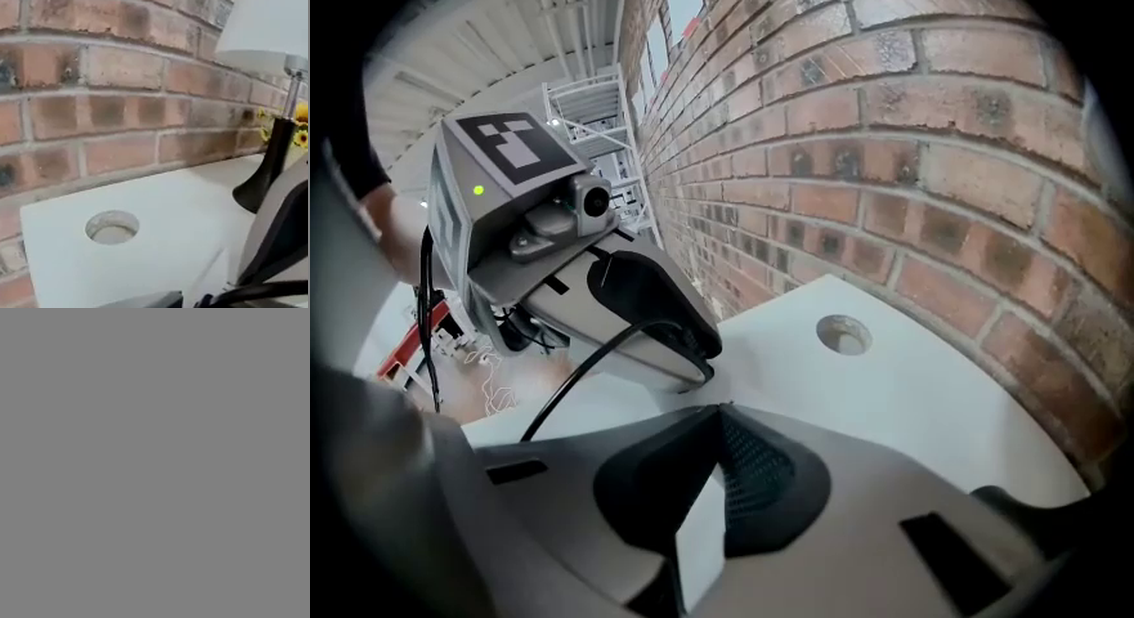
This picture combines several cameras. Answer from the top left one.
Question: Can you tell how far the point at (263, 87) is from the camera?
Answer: 17.8 in.

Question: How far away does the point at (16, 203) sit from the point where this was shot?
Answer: 9.1 in.

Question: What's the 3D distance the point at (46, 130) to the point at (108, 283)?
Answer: 7.2 in.

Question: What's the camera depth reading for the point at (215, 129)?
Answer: 15.9 in.

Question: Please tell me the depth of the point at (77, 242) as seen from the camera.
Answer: 7.3 in.

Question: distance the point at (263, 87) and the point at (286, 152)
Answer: 11.2 in.

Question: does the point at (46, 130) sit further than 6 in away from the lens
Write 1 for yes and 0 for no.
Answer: 1

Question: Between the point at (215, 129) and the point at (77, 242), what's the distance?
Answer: 13.0 in.

